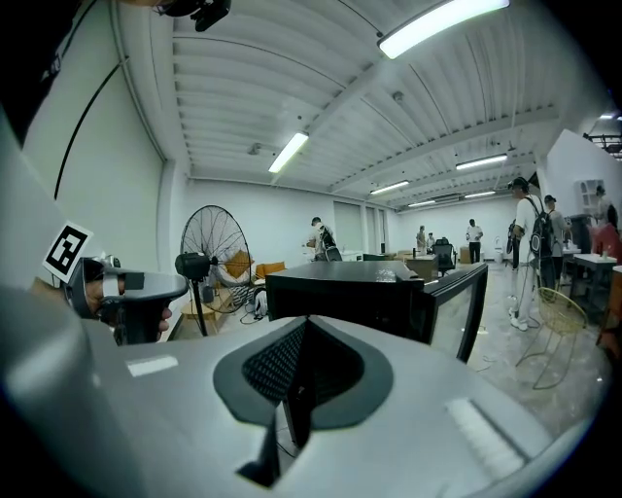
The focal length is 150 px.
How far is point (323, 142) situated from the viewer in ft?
8.880

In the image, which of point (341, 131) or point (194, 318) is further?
point (341, 131)

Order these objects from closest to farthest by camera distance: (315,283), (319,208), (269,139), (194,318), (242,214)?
(315,283) < (194,318) < (269,139) < (242,214) < (319,208)

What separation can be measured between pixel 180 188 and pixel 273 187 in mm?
2605

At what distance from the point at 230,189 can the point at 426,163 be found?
554.2 centimetres

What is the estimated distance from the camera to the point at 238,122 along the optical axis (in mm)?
1910

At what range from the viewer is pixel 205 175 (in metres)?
3.185

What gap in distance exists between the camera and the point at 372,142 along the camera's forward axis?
2.635 metres

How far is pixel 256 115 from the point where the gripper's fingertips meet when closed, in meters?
2.891

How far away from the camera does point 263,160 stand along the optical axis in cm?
321.4

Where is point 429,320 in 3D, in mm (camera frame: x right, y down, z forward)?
(217, 135, 204)

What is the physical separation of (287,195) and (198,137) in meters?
2.958

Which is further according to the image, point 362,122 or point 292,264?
point 292,264

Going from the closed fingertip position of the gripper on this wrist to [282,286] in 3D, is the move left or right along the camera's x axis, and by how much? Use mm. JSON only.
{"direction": "left", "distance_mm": 76}

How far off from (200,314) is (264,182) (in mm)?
3876

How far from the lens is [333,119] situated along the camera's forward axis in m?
1.845

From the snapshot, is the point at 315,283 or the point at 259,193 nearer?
the point at 315,283

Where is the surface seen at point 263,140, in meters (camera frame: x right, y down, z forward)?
(-0.888, -2.096, 2.510)

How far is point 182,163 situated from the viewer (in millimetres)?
2345

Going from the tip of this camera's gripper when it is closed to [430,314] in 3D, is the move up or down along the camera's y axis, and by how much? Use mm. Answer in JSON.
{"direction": "down", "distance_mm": 70}

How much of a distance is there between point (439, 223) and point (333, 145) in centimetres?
541.1

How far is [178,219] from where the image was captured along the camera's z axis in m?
2.559

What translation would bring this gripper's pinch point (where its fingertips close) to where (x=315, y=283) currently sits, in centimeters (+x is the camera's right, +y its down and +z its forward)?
(2.6, 5.2, 29.1)

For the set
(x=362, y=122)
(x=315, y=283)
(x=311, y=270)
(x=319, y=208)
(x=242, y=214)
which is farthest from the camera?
(x=319, y=208)

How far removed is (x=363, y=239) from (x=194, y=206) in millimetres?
6016

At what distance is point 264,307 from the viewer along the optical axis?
2494mm

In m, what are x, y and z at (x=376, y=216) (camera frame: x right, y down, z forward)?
(2.900, -1.242, 5.877)
